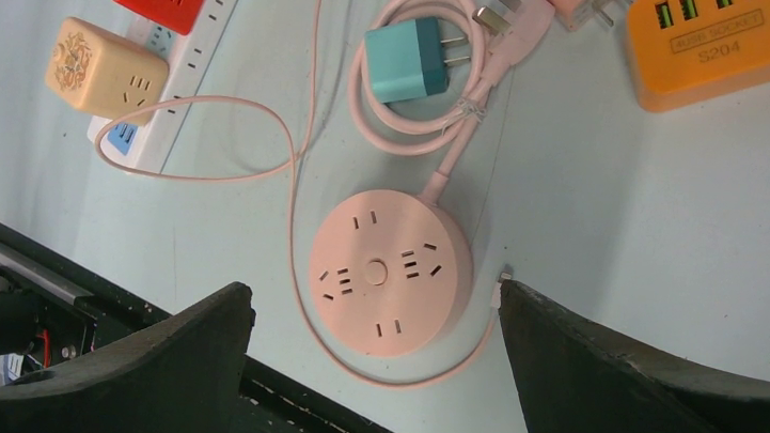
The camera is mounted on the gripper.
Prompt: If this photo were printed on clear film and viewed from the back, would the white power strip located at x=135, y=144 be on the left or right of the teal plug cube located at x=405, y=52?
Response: Right.

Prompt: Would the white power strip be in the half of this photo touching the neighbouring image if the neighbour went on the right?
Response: No.

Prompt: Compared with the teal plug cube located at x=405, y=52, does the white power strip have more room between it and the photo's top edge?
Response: Yes.

